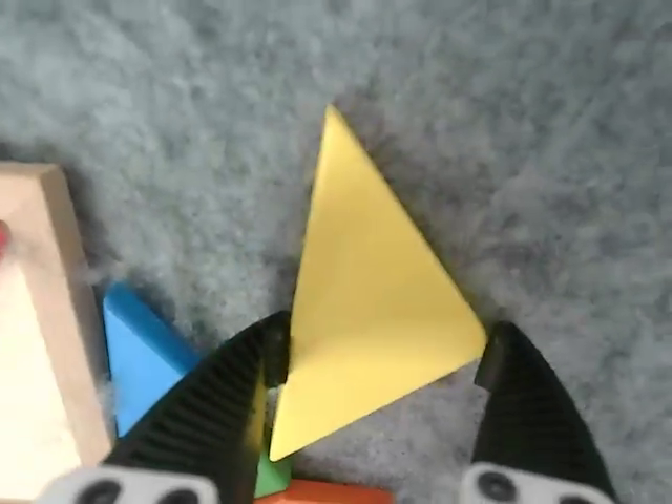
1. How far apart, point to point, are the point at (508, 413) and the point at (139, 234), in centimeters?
They're about 8.5 centimeters apart.
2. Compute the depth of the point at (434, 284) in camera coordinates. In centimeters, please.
It's 10.2 centimeters away.
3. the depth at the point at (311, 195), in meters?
About 0.101 meters from the camera.
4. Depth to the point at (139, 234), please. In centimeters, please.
About 10.7 centimeters from the camera.
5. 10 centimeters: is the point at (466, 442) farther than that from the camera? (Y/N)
Y
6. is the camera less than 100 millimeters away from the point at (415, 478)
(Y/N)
N
